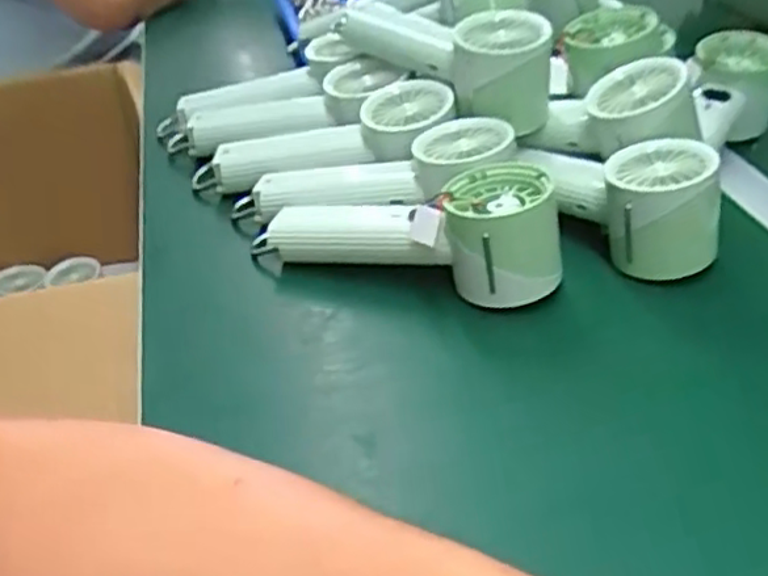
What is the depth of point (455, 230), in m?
0.447
